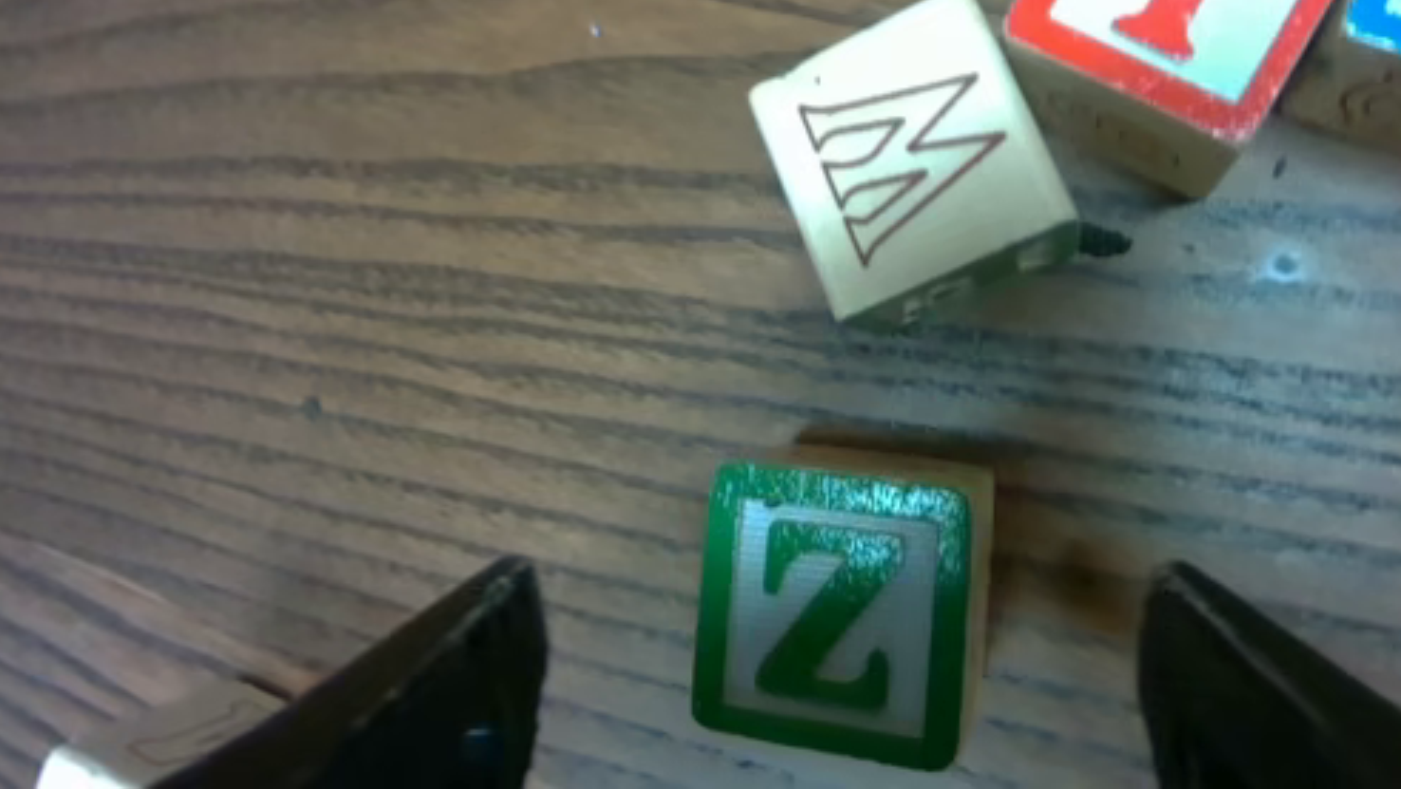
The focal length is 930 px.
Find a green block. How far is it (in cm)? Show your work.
Pixel: (849, 545)
Edges: (700, 591), (983, 621)
Span in pixels = √((983 − 700)² + (621 − 591)²) = 285 px
Physical span ≈ 3.1 cm
Depth = focal length × physical span / span in pixels = 930 × 3.1 / 285 = 10.1 cm
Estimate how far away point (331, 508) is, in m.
0.151
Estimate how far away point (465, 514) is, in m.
0.145
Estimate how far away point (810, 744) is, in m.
0.099
